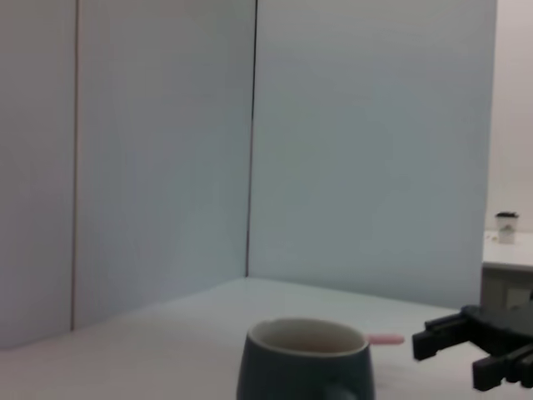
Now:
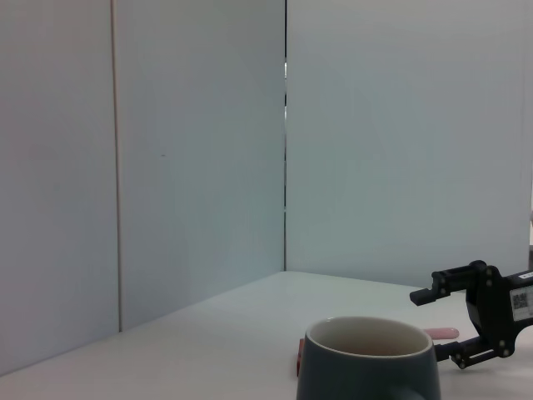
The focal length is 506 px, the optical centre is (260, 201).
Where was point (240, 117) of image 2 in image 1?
[207, 122]
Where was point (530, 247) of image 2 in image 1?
[482, 264]
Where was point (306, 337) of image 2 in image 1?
[247, 335]
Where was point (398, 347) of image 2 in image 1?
[338, 347]
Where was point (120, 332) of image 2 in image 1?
[71, 330]
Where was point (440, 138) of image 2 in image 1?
[401, 152]
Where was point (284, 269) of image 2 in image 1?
[246, 275]
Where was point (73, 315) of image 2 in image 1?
[23, 311]
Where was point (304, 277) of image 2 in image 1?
[265, 283]
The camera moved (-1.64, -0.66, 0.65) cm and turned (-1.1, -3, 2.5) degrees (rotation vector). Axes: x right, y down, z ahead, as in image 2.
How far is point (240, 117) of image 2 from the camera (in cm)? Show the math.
Match in image 1: (207, 122)
Lens distortion: small
Without the rotation = (207, 122) rotated by (1.1, 3, -2.5) degrees = (230, 114)
Shift in x = 230 − 240 = -10 px
Pixels from centre = 230 − 260 = -30 px
Depth = (focal length × move right − pixels from centre × move ahead) / shift = (506 × (-1.64) − (-30) × 0.65) / (-10) = (-829.84 − (-19.5)) / (-10) = -810.34 / (-10) = 81.0 cm
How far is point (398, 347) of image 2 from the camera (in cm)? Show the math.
Match in image 1: (338, 347)
Lens distortion: small
Without the rotation = (338, 347) rotated by (1.1, 3, -2.5) degrees = (371, 334)
Shift in x = 371 − 398 = -27 px
Pixels from centre = 371 − 260 = 111 px
Depth = (focal length × move right − pixels from centre × move ahead) / shift = (506 × (-1.64) − 111 × 0.65) / (-27) = (-829.84 − 72.15) / (-27) = -901.99 / (-27) = 33.4 cm
